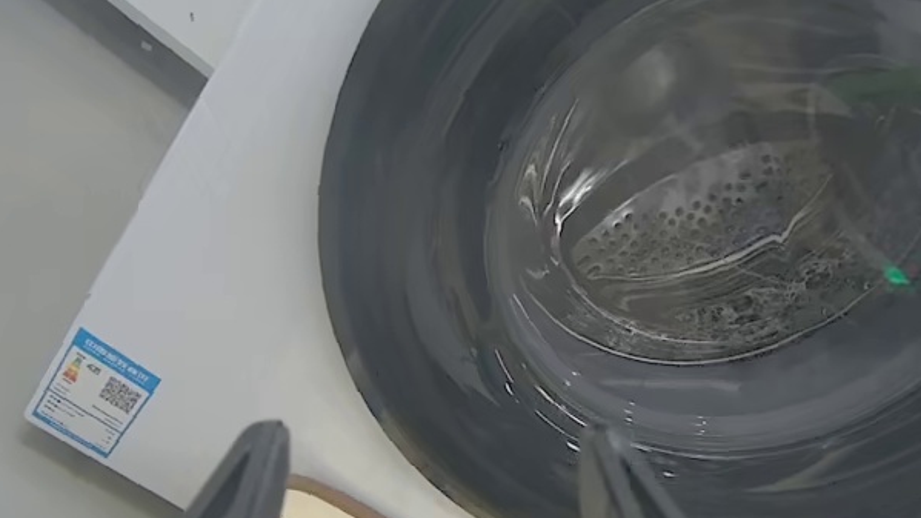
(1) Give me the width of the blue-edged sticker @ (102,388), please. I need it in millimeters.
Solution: 62 millimeters
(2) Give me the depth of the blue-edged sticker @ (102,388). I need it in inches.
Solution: 21 inches
